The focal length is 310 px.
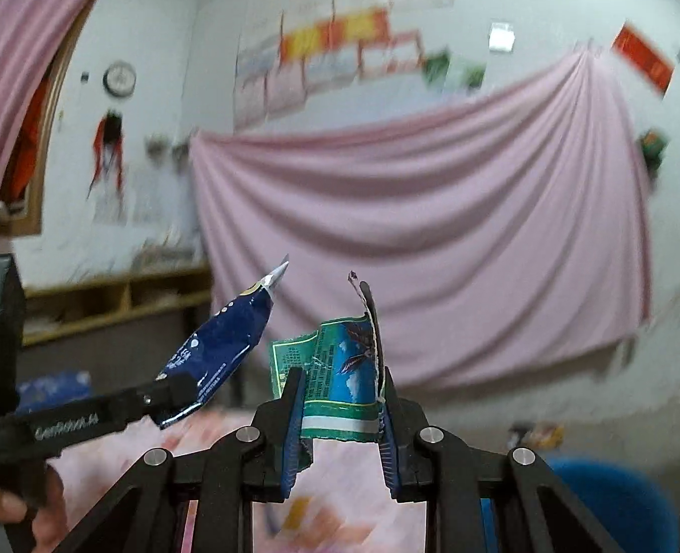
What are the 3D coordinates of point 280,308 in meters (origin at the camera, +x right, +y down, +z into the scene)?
(-0.227, 0.122, 1.165)

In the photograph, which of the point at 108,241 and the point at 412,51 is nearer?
the point at 412,51

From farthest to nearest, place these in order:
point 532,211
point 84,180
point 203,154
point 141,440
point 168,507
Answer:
point 203,154
point 84,180
point 532,211
point 141,440
point 168,507

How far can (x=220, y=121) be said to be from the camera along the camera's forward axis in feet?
4.43

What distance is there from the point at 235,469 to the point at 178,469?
1.8cm

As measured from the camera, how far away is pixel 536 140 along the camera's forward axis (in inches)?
32.46

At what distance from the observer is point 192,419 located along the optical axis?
0.38 meters

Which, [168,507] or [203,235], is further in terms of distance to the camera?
[203,235]

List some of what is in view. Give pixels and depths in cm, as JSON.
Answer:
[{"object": "torn green wrapper", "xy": [337, 378], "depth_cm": 10.9}]

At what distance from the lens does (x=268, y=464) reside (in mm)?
69

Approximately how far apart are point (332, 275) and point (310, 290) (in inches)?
3.85

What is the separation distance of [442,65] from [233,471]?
4.342 ft

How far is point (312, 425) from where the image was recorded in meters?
0.10

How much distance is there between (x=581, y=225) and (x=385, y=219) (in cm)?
69.3

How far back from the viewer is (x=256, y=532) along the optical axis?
18.1 centimetres

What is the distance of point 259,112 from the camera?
4.142ft

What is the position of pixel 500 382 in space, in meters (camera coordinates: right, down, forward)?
(0.602, 0.386, 0.993)

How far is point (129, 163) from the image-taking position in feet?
3.82
